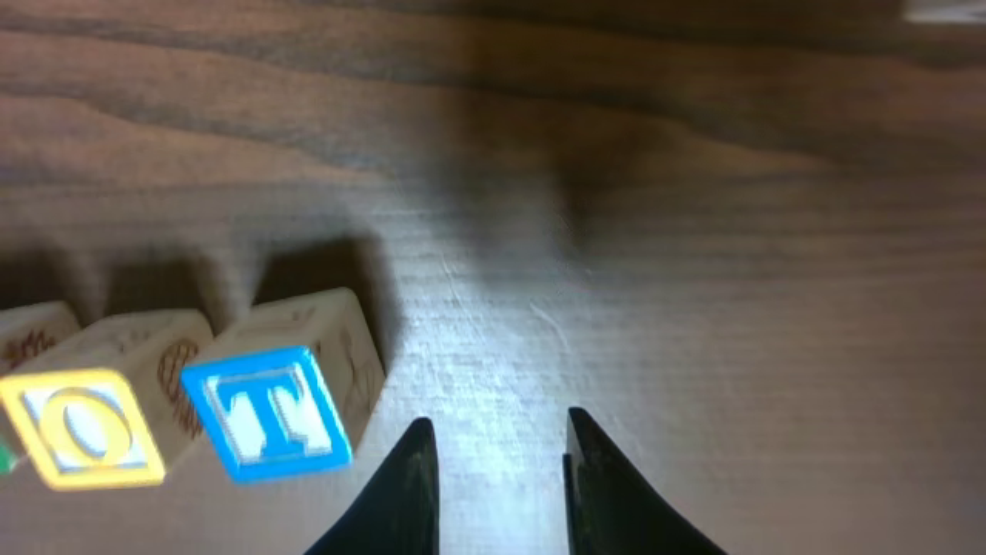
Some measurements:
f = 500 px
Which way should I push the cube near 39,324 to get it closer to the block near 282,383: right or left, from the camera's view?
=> Right.
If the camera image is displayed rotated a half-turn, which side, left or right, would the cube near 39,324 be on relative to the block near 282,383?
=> Right.
